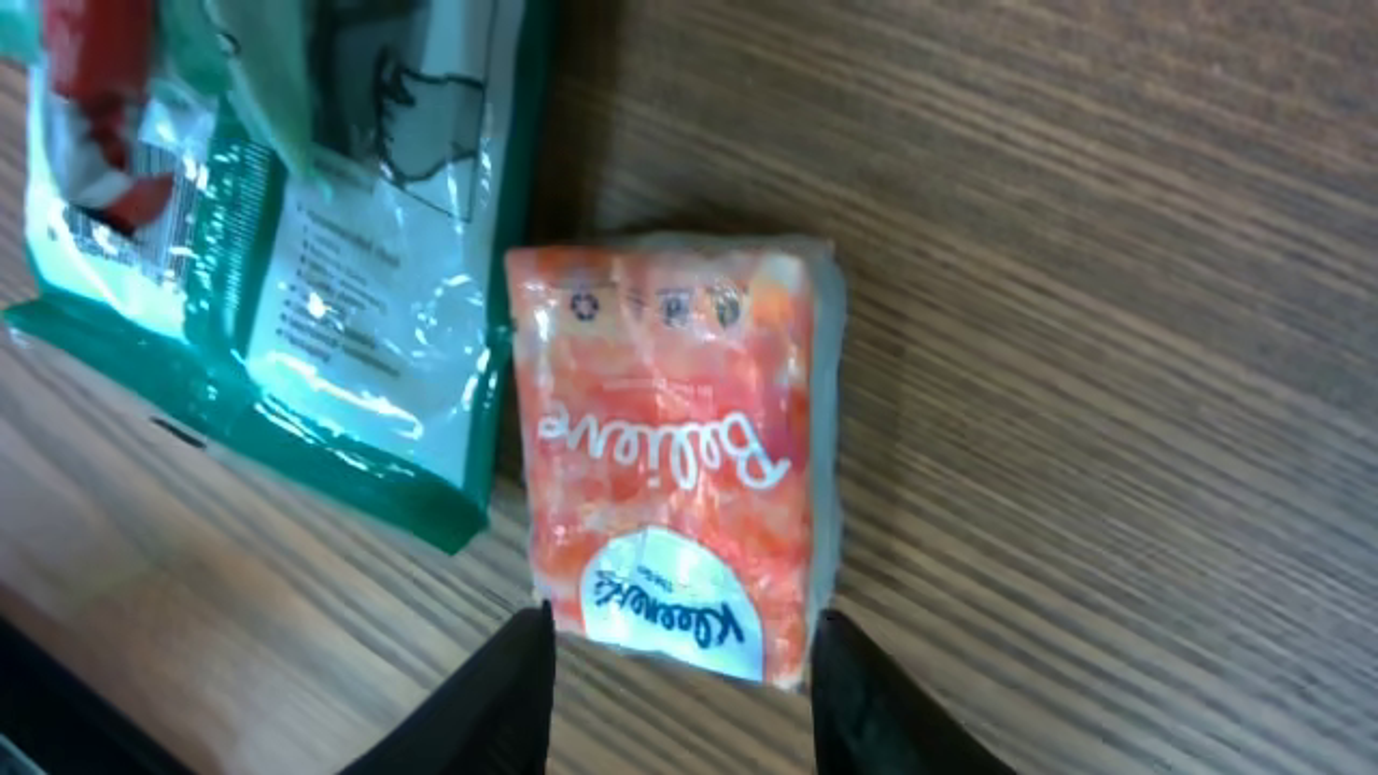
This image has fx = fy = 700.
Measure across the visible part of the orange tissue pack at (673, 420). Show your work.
Real span ≈ 7.3 cm
Endpoints: (668, 655), (677, 235)
Apparent span = √((677 − 668)² + (655 − 235)²) = 420 px
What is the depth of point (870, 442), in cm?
12.7
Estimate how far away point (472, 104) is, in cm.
11.8
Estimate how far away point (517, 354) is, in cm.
11.9
